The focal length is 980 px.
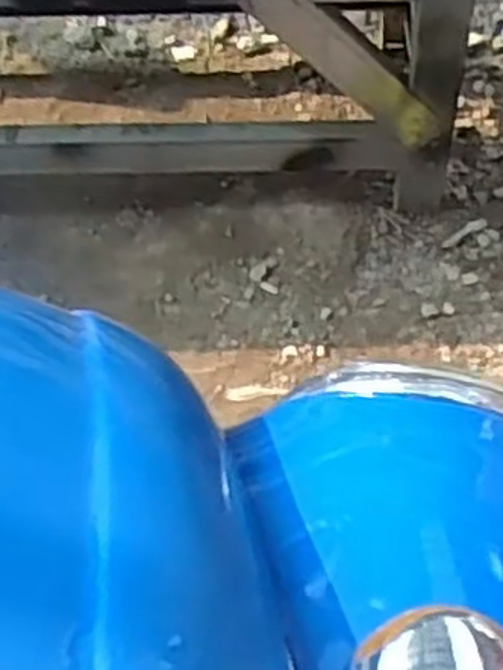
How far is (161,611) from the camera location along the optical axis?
0.386 m

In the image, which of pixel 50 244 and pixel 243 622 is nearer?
pixel 243 622

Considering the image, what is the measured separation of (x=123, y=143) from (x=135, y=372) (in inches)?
32.88

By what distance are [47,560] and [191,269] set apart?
1.106m

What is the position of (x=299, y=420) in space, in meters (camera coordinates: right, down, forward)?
(0.033, 0.057, 0.664)

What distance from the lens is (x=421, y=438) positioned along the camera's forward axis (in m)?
0.619

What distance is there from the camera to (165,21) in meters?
1.722

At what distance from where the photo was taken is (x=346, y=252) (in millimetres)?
1476

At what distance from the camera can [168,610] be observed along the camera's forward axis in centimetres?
39.0

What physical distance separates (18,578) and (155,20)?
148.9 cm

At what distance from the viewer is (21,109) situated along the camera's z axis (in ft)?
5.391

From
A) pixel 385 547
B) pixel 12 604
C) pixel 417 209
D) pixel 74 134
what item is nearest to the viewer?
pixel 12 604

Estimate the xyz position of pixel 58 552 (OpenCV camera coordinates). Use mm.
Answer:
(-75, 85, 395)

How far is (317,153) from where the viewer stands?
1422 millimetres

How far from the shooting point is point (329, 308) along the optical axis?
1.432 meters

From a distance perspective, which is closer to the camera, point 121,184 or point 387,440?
point 387,440

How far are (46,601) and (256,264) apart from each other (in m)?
1.125

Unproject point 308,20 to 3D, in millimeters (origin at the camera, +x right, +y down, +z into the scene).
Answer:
(71, -392, 1209)

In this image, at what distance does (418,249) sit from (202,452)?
0.992 m

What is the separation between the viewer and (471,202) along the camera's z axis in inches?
60.54

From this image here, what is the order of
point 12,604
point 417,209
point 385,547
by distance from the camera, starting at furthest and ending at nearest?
point 417,209
point 385,547
point 12,604

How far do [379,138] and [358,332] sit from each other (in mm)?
285
